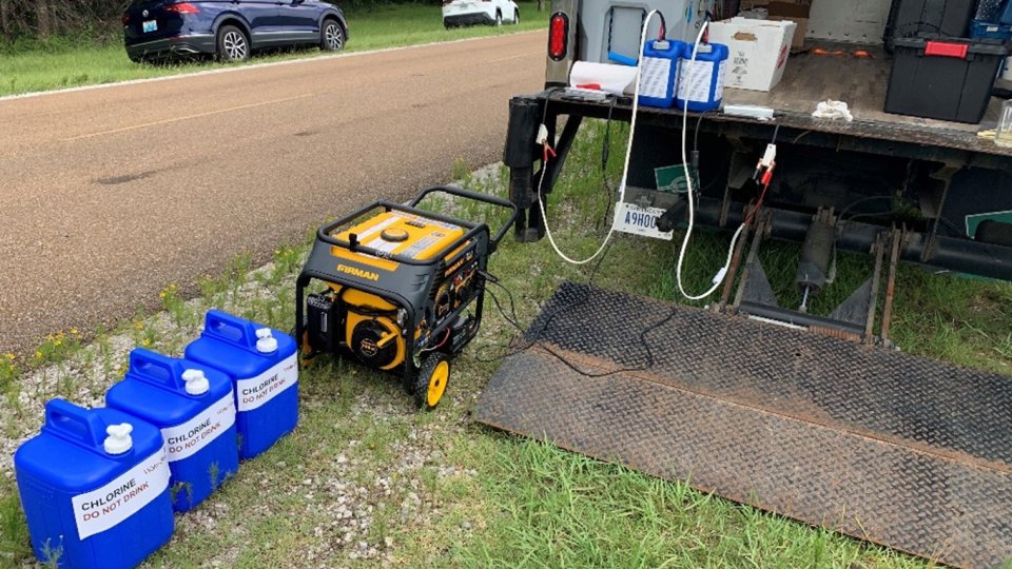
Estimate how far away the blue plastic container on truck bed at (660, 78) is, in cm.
377.7
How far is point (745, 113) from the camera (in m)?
3.70
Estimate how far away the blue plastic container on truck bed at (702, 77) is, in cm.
373.0
